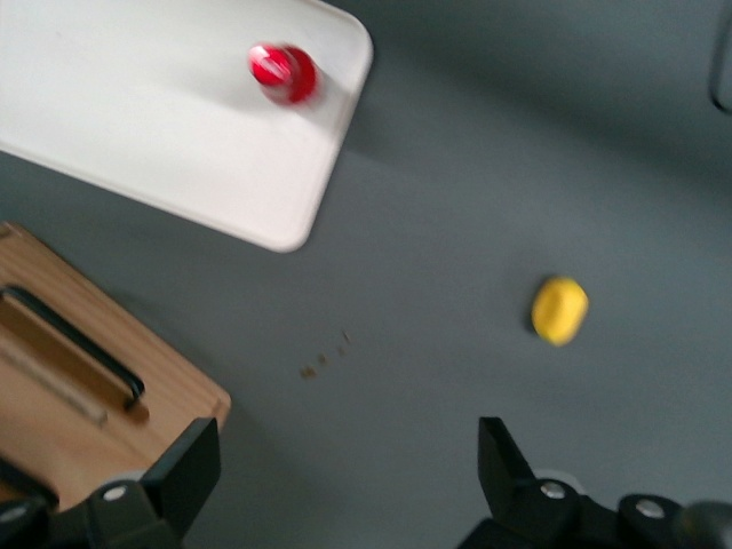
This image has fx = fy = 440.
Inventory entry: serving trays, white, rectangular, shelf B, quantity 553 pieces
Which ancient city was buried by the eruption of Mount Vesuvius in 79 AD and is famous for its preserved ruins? Pompeii
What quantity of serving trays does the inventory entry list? 553 pieces
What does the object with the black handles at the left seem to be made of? Wood
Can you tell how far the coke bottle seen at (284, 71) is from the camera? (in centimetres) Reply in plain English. It's 33.5 cm away.
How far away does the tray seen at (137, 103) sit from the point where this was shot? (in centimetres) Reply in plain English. I'd estimate 47.9 cm.
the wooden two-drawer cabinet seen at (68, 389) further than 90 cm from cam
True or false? False.
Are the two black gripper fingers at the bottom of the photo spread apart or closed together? Spread apart
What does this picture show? A robot gripper hovers over a grey surface with a red-topped bottle on a white tray, a small yellow object and a wooden piece of furniture with black handles.
